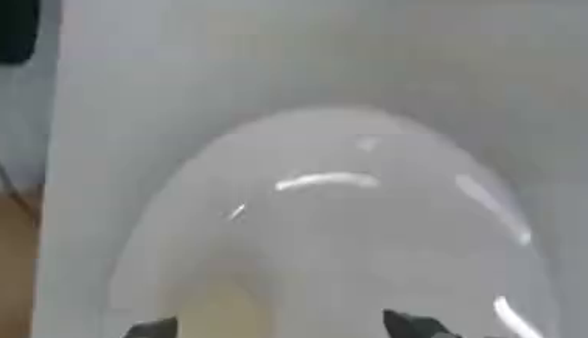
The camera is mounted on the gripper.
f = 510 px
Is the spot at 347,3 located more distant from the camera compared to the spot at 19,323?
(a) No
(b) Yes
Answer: a
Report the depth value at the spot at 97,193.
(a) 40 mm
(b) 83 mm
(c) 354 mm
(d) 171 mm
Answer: c
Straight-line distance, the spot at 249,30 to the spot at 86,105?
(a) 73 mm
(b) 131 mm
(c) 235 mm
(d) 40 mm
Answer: b
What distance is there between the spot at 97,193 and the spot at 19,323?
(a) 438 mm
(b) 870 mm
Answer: b
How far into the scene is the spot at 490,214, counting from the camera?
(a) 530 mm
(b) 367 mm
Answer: b
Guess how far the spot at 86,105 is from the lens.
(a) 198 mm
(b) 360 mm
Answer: b
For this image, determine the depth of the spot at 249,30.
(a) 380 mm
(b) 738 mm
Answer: a
